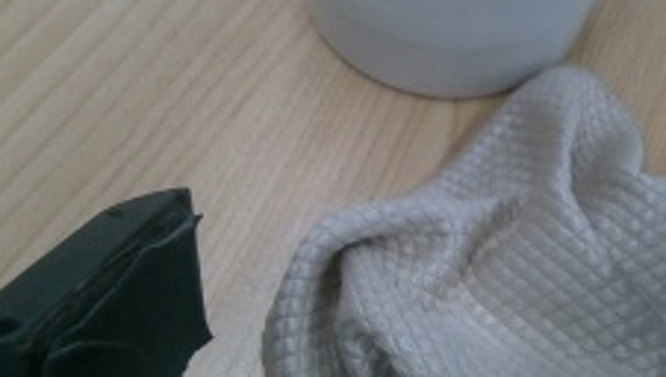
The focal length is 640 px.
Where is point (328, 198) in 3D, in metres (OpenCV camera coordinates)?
(-0.001, 0.003, 0.160)

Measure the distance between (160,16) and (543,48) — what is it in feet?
0.349

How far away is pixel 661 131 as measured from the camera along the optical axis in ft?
0.532

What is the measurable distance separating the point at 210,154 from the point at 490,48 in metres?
0.075

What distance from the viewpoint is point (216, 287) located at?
152 mm

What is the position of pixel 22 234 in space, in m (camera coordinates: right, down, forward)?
(-0.072, 0.011, 0.160)

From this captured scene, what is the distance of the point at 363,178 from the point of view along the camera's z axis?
0.161 m

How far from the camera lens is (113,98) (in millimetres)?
175

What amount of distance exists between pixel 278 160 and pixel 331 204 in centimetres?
1.8

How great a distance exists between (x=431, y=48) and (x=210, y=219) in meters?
0.067

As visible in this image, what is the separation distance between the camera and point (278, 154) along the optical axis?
166 mm

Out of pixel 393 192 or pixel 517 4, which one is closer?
pixel 517 4

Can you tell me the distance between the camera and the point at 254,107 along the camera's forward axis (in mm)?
172

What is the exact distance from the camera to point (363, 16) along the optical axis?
0.152m

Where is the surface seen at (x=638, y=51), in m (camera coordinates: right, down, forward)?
(0.088, -0.039, 0.173)

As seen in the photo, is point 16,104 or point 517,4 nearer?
point 517,4

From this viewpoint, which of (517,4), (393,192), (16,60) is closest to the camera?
(517,4)

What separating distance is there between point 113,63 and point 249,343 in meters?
0.086

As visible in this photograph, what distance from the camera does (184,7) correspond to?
0.187 metres

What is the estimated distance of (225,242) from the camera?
6.15 inches

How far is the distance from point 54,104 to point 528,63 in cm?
12.3

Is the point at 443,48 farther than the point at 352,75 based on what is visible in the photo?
No

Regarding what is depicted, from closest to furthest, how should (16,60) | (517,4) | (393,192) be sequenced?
1. (517,4)
2. (393,192)
3. (16,60)
